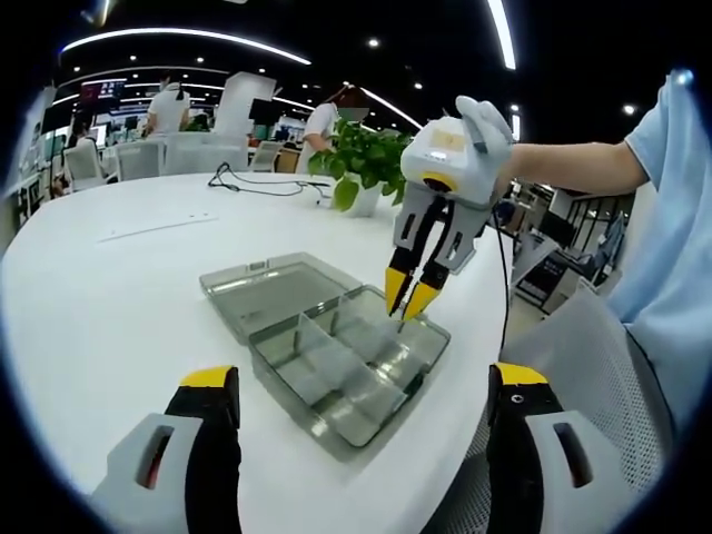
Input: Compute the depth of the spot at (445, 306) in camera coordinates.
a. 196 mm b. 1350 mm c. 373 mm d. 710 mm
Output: c
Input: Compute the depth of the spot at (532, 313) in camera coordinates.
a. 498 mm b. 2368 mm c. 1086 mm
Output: b
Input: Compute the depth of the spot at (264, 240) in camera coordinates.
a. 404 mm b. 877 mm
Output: a
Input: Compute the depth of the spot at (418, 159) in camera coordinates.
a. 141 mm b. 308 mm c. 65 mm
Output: a
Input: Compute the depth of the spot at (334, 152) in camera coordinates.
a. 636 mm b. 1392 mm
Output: a
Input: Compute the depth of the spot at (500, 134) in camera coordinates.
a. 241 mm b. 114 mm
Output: b
